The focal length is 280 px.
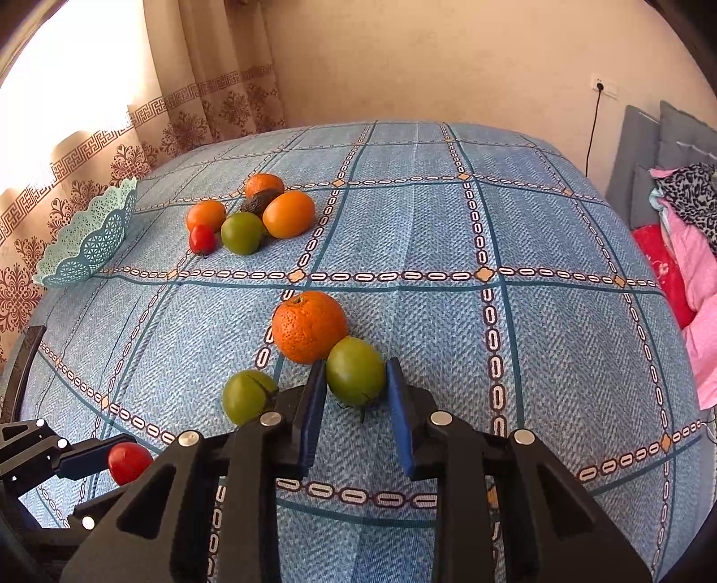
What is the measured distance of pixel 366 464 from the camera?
4.26 inches

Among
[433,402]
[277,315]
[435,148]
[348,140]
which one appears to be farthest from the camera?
[348,140]

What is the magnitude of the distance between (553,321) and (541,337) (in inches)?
0.60

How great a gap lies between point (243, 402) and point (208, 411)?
44 mm

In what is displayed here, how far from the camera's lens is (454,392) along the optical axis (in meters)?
0.124

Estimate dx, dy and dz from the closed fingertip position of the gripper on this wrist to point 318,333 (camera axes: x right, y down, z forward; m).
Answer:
(-0.019, -0.019, 0.002)

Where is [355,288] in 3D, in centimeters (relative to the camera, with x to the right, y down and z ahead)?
(0.0, -0.5, 17.8)

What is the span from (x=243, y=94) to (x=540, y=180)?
0.954m

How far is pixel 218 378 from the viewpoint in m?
0.145

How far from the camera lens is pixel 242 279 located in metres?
0.199

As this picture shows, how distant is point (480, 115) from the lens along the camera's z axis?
0.941 metres

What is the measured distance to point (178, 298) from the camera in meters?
0.190

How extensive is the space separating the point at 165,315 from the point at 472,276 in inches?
9.04

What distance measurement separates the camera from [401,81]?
908 mm

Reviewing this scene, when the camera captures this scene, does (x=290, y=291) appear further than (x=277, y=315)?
Yes

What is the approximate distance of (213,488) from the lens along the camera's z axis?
6.0 centimetres

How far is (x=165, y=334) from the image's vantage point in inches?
6.70

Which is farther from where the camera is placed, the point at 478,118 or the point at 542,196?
the point at 478,118

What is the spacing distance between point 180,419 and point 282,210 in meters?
0.167

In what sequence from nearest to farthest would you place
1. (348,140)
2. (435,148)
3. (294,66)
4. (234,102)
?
(435,148), (348,140), (234,102), (294,66)

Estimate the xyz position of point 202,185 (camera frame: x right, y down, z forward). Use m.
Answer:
(-0.217, -0.156, 0.326)

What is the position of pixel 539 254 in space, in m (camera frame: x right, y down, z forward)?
(0.135, -0.031, 0.170)

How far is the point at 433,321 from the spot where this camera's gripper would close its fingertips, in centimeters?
5.3

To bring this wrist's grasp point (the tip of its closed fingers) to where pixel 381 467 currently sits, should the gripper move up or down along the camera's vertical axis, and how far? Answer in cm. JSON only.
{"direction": "down", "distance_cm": 4.0}

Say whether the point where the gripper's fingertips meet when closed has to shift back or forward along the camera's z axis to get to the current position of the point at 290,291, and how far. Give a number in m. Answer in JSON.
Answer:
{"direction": "forward", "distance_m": 0.054}

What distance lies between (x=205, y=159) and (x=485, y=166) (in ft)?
1.482
